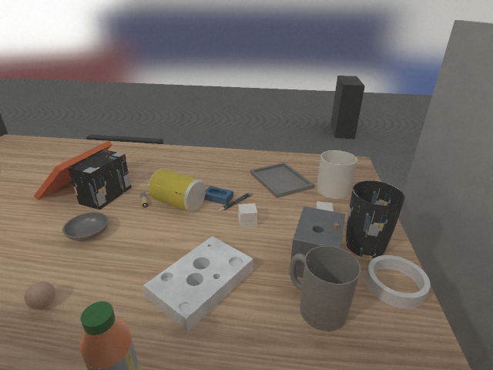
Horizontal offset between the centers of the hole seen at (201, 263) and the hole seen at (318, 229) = 0.196 m
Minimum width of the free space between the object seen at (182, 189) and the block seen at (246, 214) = 0.094 m
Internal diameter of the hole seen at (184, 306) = 0.016 m
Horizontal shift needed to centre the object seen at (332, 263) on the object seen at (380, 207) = 0.189 m
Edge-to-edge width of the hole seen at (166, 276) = 0.019 m
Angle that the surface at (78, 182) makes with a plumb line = 0°
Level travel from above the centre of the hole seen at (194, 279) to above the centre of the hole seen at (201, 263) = 0.036 m
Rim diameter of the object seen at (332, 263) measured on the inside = 0.072 m
